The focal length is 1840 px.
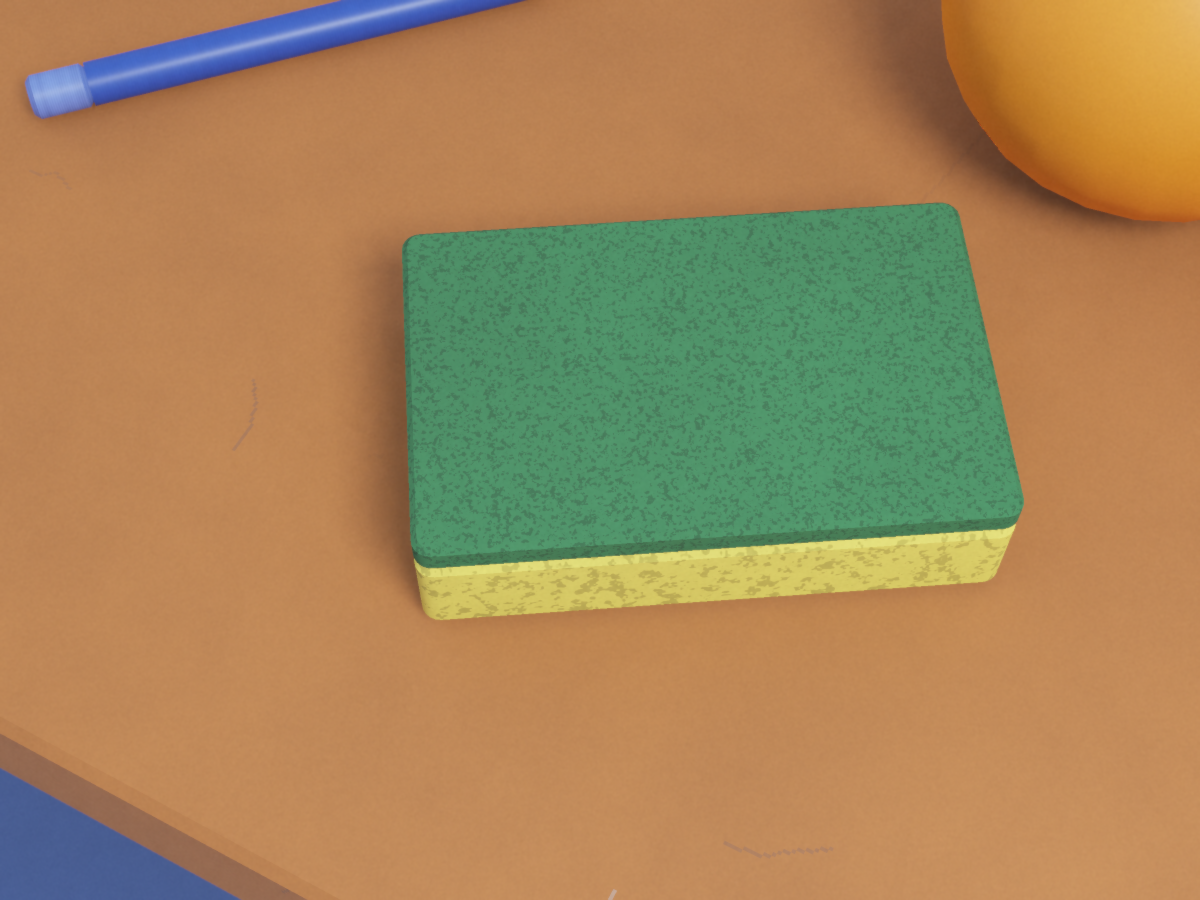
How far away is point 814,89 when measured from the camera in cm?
36.8

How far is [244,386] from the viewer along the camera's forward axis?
331 millimetres

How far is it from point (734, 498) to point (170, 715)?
3.86 inches

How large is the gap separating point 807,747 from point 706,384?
0.061 metres

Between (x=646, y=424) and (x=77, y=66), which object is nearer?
(x=646, y=424)

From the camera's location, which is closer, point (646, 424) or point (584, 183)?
point (646, 424)

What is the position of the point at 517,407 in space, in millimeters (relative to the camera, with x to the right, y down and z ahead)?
(-13, -7, 298)

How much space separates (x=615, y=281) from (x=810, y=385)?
38 millimetres

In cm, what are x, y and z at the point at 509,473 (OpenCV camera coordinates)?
(-1.4, 0.4, 29.2)

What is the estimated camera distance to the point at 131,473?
321mm

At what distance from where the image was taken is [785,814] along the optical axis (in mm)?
290

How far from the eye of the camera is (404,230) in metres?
0.349

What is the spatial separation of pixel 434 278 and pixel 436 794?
3.40 inches

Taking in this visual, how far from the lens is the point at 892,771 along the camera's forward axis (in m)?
0.293

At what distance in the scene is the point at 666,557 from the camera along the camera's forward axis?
0.293m

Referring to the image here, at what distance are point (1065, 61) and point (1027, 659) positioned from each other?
9.9cm

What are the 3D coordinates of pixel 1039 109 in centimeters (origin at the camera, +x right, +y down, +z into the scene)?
(7.5, -5.8, 31.2)

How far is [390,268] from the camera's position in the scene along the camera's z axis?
0.344 m

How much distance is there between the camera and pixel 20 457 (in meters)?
0.323

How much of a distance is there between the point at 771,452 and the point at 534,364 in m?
0.042

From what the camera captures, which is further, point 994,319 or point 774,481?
point 994,319
